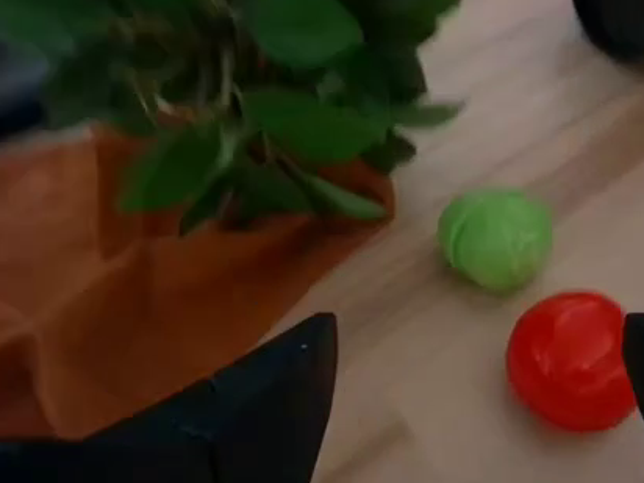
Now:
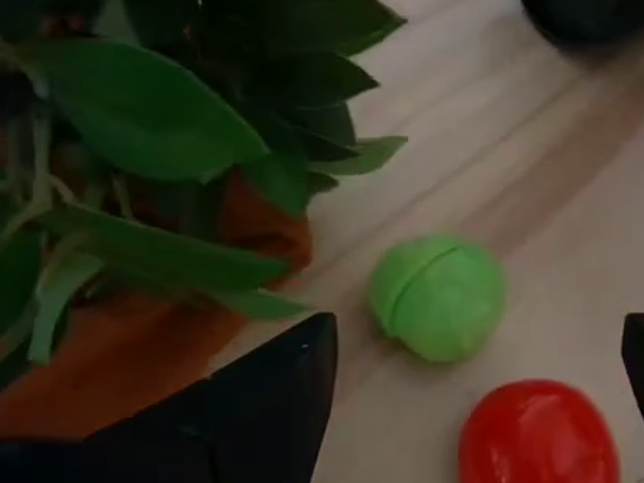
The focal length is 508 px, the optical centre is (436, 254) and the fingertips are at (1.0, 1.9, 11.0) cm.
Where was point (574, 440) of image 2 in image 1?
[603, 337]
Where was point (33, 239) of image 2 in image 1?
[217, 131]
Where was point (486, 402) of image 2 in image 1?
[529, 313]
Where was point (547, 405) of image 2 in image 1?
[581, 309]
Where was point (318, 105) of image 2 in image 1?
[398, 51]
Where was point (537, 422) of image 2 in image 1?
[571, 321]
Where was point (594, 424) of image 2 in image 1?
[623, 329]
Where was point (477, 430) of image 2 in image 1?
[521, 335]
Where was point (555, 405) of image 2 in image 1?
[588, 309]
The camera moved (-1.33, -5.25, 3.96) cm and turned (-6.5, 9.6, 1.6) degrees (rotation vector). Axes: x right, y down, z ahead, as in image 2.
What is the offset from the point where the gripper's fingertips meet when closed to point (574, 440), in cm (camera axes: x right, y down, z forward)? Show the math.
In image 1: (603, 337)
Lens distortion: small
With the camera's turn undone = (603, 337) rotated by (6.5, -9.6, -1.6) degrees = (513, 273)
Parallax in y = 273 - 440 = -167 px
Pixels from centre = 273 - 254 = 19 px
Depth = (focal length * move down - pixels from centre * move ahead) / parallax = (508 * (-5.25) - 19 * 3.96) / (-167) = (-2667 - 75.24) / (-167) = -2742.24 / (-167) = 16.4 cm
Right of the camera = (x - centre x) * depth / focal length = (574 - 436) * 16.4 / 508 = 4.5 cm
Down from the camera = (y - centre y) * depth / focal length = (440 - 254) * 16.4 / 508 = 6.0 cm
From the fingertips = (right, down, depth) - fingertips = (4.5, 6.0, 16.4) - (1.0, 1.9, 11.0) = (3.5, 4.1, 5.4) cm
Would closing now pinch that exact spot? no
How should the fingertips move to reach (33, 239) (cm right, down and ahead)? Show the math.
In image 1: (217, 131)
Lens distortion: small
With the camera's turn undone = (217, 131) rotated by (6.5, -9.6, -1.6) degrees = (91, 61)
Parallax in y = 61 - 239 = -178 px
Pixels from centre = 61 - 254 = -193 px
Depth = (focal length * move down - pixels from centre * move ahead) / parallax = (508 * (-5.25) - (-193) * 3.96) / (-178) = (-2667 - (-764.28)) / (-178) = -1902.72 / (-178) = 10.7 cm
Right of the camera = (x - centre x) * depth / focal length = (33 - 436) * 10.7 / 508 = -8.5 cm
Down from the camera = (y - centre y) * depth / focal length = (239 - 254) * 10.7 / 508 = -0.3 cm
From the fingertips = (right, down, depth) - fingertips = (-8.5, -0.3, 10.7) - (1.0, 1.9, 11.0) = (-9.5, -2.2, -0.3) cm
Would closing now pinch that exact spot? no
